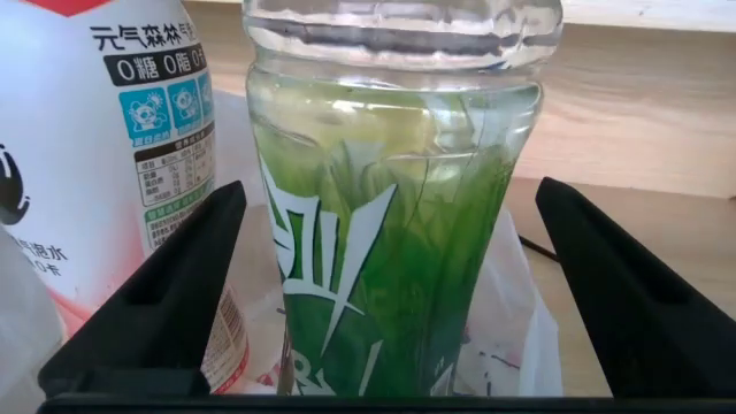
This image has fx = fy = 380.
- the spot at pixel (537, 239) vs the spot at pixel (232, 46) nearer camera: spot at pixel (537, 239)
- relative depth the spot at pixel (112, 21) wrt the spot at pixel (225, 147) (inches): -6
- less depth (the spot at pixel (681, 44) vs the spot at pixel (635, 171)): spot at pixel (681, 44)
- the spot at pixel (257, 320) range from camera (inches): 8
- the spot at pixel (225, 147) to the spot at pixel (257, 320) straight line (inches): 4
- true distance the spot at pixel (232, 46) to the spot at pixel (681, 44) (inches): 16
